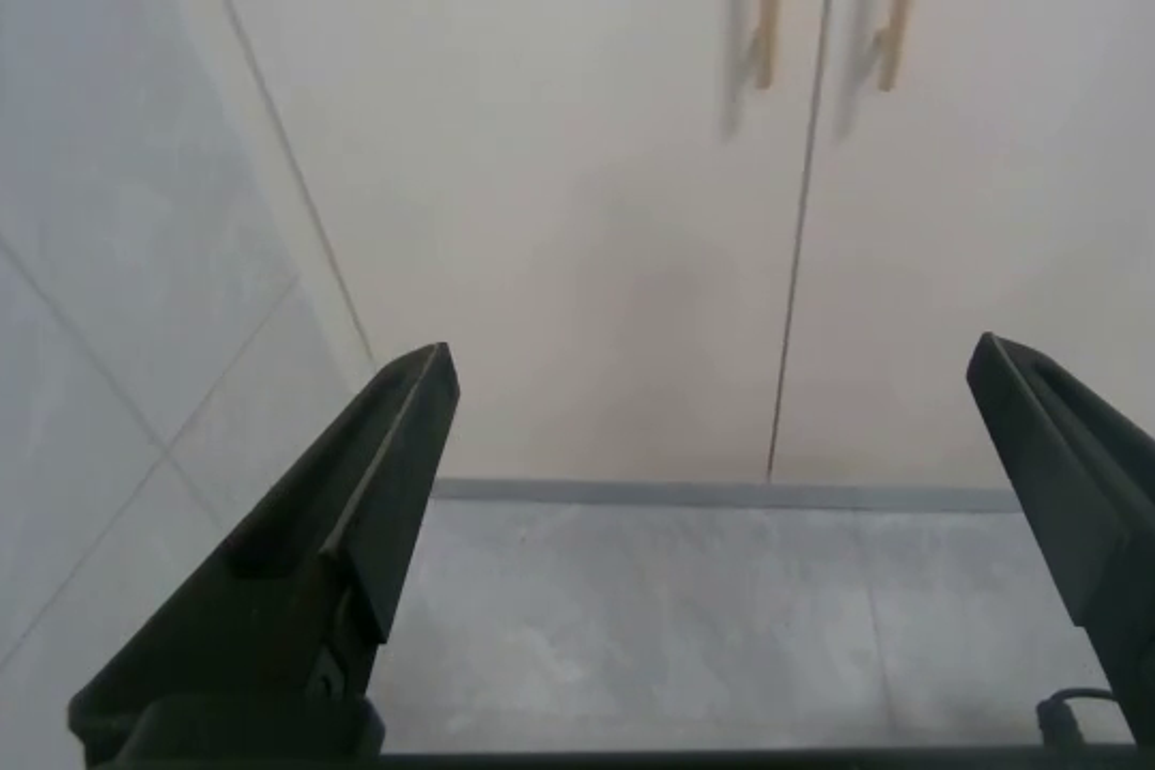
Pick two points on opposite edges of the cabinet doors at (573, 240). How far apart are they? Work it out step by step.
Physical span ≈ 37.6 cm
Opposite edges: (330, 240), (794, 240)
Span in pixels = 794 − 330 = 464 px
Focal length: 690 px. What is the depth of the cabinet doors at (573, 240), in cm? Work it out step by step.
Distance from the camera = focal length × physical span / span in pixels = 690 × 37.6 / 464 = 55.9 cm
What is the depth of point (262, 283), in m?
0.535
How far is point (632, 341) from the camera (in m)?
0.627
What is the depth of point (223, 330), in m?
0.495
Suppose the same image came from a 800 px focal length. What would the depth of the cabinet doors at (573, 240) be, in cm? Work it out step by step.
Distance from the camera = focal length × physical span / span in pixels = 800 × 37.6 / 464 = 64.8 cm
